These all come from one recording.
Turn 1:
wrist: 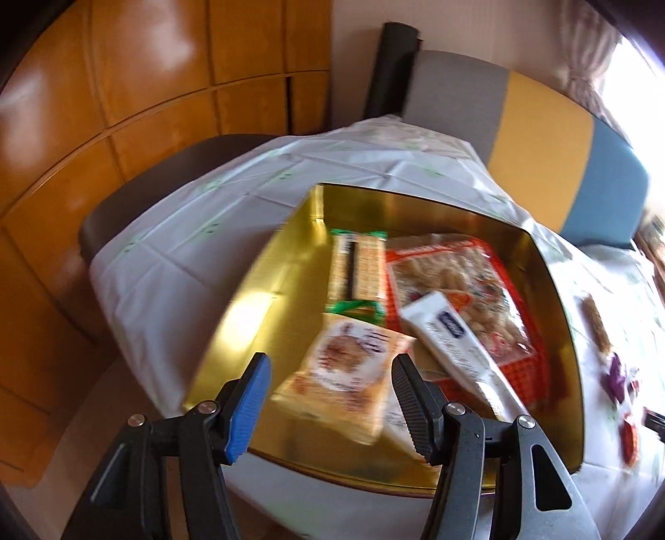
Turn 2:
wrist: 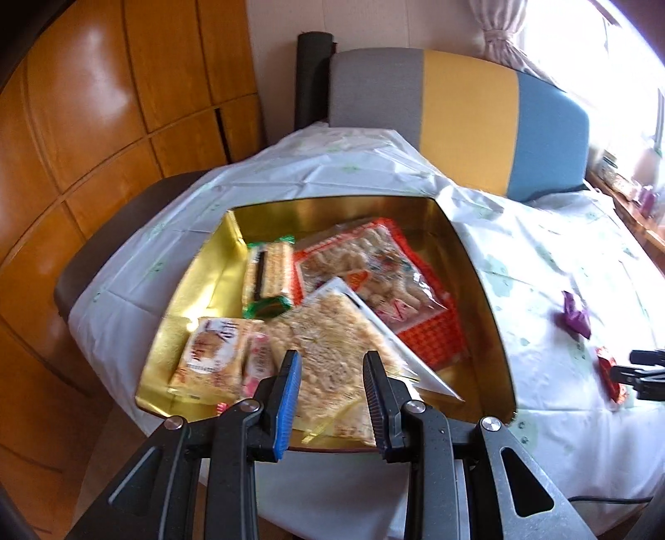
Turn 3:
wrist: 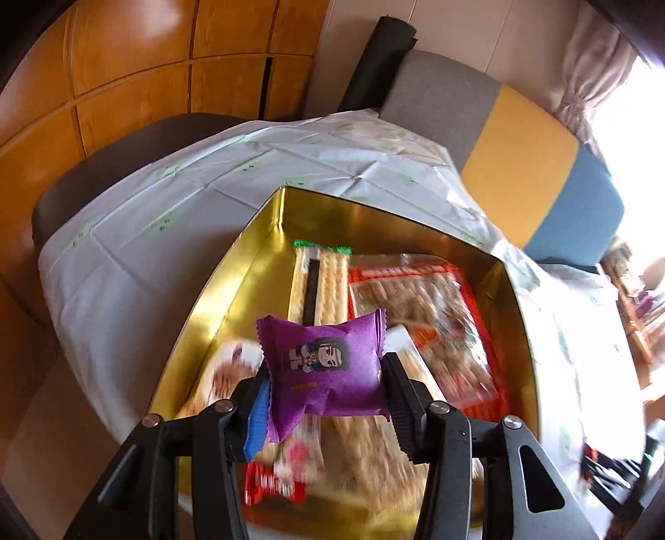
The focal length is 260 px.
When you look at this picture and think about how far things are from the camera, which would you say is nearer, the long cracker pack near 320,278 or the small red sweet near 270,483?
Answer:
small red sweet
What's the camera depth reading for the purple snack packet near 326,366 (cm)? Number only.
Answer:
9.1
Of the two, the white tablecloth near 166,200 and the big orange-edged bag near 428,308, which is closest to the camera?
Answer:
big orange-edged bag
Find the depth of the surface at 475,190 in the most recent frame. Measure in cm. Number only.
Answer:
76.9
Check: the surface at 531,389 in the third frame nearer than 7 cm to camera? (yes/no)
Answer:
no
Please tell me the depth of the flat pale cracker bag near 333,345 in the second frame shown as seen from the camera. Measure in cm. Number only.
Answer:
17.4
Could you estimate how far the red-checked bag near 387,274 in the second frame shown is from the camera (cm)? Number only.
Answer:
23.5
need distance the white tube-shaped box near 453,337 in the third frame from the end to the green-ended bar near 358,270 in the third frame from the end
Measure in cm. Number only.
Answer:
10.3
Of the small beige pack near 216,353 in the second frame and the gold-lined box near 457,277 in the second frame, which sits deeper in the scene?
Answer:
gold-lined box
